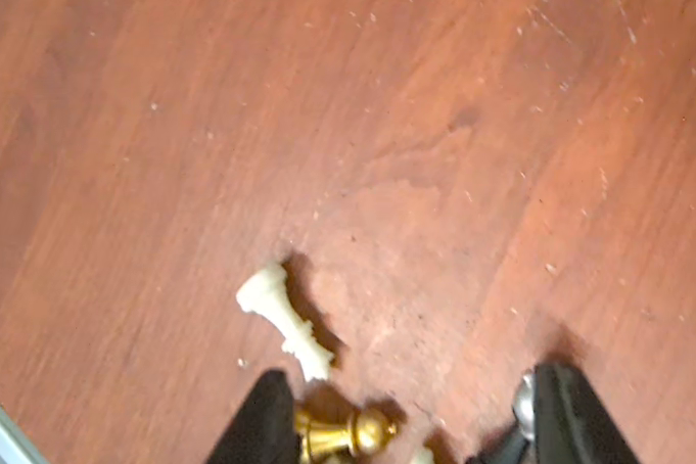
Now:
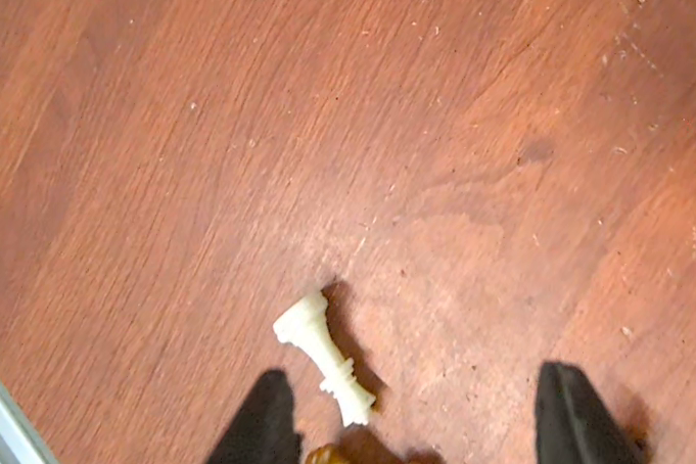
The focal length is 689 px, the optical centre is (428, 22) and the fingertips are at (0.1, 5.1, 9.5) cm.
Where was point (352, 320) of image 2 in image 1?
[310, 287]
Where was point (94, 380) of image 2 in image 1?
[73, 373]
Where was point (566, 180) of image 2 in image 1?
[492, 140]
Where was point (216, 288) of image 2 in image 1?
[183, 273]
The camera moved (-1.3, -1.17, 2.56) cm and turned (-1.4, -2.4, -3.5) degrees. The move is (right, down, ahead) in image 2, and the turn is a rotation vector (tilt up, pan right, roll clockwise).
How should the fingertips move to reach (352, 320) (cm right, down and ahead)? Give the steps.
Match in image 1: (310, 287)
Lens distortion: small
Without the rotation = (310, 287) rotated by (1.4, 2.4, 3.5) degrees = (325, 259)
Parallax in y = 259 - 320 = -61 px
Pixels from centre = 259 - 22 = 237 px
Depth = (focal length * move down - pixels from centre * move ahead) / parallax = (689 * (-1.17) - 237 * 2.56) / (-61) = (-806.13 - 606.72) / (-61) = -1412.85 / (-61) = 23.2 cm
Right of the camera ~ -2.5 cm
Down from the camera ~ 9.3 cm
Offset = (right, down, depth) - fingertips = (-2.5, 9.3, 23.2) - (0.1, 5.1, 9.5) = (-2.6, 4.2, 13.7) cm
Between the fingers? no
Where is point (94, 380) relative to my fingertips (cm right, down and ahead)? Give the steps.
Match in image 1: (73, 373)
Lens distortion: small
Without the rotation = (73, 373) rotated by (1.4, 2.4, 3.5) degrees = (93, 324)
Parallax in y = 324 - 380 = -56 px
Pixels from centre = 324 - 22 = 302 px
Depth = (focal length * move down - pixels from centre * move ahead) / parallax = (689 * (-1.17) - 302 * 2.56) / (-56) = (-806.13 - 773.12) / (-56) = -1579.25 / (-56) = 28.2 cm
Right of the camera ~ -13.6 cm
Down from the camera ~ 13.7 cm
Offset = (right, down, depth) - fingertips = (-13.6, 13.7, 28.2) - (0.1, 5.1, 9.5) = (-13.7, 8.6, 18.7) cm
Between the fingers? no
